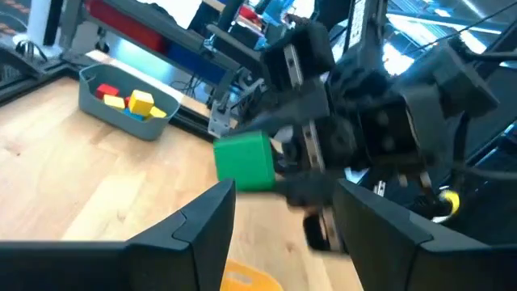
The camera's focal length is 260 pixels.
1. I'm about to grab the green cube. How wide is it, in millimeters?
34
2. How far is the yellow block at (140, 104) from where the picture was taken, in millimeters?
442
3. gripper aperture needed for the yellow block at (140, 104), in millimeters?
38
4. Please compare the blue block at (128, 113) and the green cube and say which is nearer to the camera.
green cube
